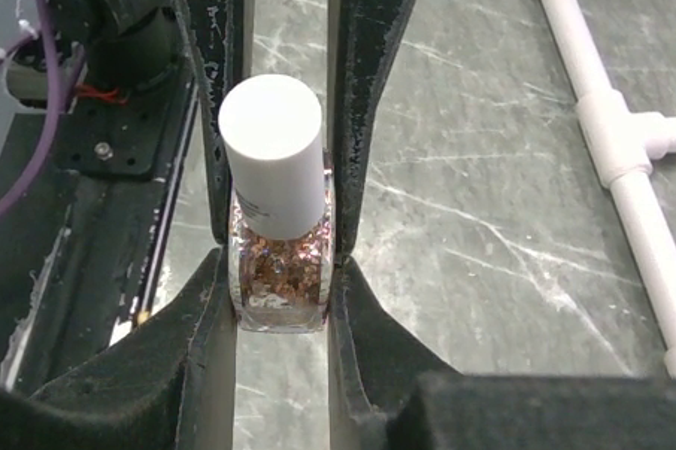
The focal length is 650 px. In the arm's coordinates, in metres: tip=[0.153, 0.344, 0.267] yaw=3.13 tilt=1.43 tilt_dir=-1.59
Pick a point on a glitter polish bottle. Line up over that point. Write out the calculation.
Glitter polish bottle: pixel (269, 112)
Going straight down, the gripper lands at: (285, 264)
Offset right in the image ≈ -0.001 m
Offset up in the image ≈ -0.003 m
Image right, in the arm's axes = (cos(yaw), sin(yaw)) = (cos(3.13), sin(3.13)) = (-1.000, 0.012)
Image up, in the arm's axes = (-sin(yaw), cos(yaw)) = (-0.012, -1.000)
Move = offset right × image right + offset up × image up = -0.001 × (-1.000, 0.012) + (-0.003) × (-0.012, -1.000) = (0.001, 0.003) m
Goal = tip + move = (0.153, 0.344) + (0.001, 0.003) = (0.154, 0.347) m
Length of the move = √(0.001² + 0.003²) = 0.003 m
Lined up already (within 0.02 m)? 0.003 < 0.02, so yes
